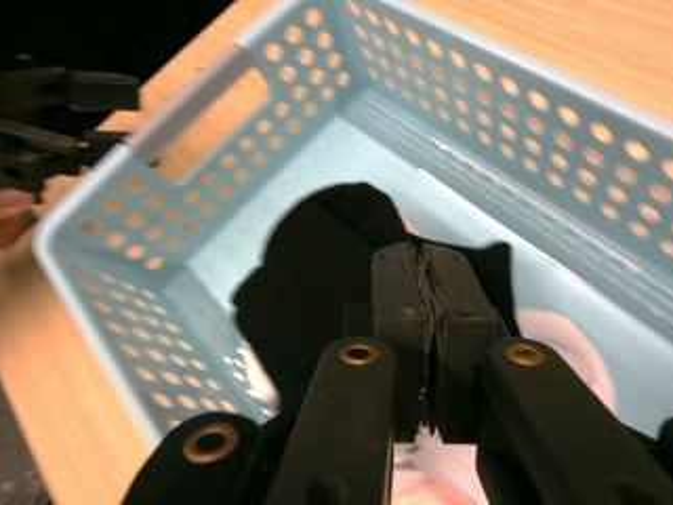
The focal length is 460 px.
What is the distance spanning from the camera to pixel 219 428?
0.194ft

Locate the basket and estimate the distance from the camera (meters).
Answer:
[602,167], 0.184 meters

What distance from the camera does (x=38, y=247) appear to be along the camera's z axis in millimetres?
229

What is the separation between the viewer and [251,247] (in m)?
0.287

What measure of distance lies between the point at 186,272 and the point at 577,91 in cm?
23.8

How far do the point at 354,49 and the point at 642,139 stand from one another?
176mm

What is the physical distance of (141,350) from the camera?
0.213m

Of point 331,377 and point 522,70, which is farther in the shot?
point 522,70

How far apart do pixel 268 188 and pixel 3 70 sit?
0.557ft

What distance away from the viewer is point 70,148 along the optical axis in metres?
0.252

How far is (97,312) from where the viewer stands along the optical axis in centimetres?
21.2

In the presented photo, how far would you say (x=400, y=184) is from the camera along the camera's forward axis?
270 millimetres

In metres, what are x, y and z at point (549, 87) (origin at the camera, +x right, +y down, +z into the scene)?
(0.085, -0.066, 0.175)

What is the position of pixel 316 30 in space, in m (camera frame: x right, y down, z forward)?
(-0.011, -0.125, 0.259)

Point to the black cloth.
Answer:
[320, 261]

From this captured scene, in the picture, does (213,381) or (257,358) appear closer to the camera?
(257,358)

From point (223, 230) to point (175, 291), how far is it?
48mm

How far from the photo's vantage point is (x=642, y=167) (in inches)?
6.56

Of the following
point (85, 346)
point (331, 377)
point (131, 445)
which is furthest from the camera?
point (85, 346)
